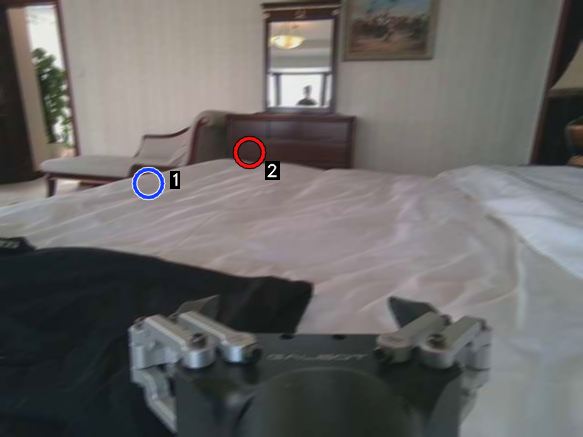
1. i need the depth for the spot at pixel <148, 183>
1.12 m
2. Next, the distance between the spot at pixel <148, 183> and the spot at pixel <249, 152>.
2.22 m
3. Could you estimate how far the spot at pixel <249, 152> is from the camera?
3.28 m
